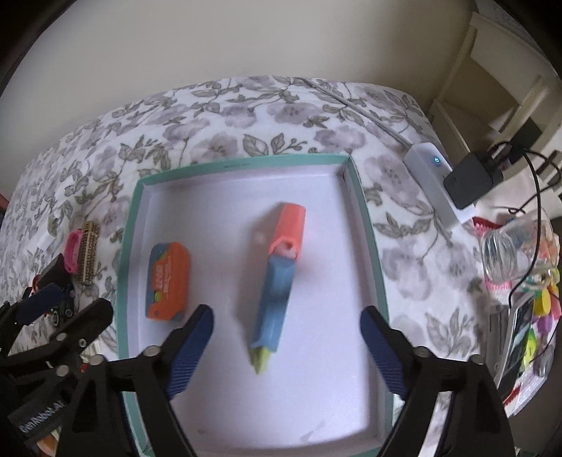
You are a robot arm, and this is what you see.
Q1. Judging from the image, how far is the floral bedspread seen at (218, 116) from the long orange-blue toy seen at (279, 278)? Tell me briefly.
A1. 25.8 cm or so.

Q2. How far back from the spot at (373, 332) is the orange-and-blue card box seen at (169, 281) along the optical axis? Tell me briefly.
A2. Roughly 7.6 cm.

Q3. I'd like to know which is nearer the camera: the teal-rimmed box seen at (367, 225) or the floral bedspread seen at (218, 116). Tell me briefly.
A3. The nearer one is the teal-rimmed box.

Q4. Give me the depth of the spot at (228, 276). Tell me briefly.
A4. 18.7 cm from the camera.

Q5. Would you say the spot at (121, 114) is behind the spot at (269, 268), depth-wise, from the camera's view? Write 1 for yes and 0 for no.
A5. 1

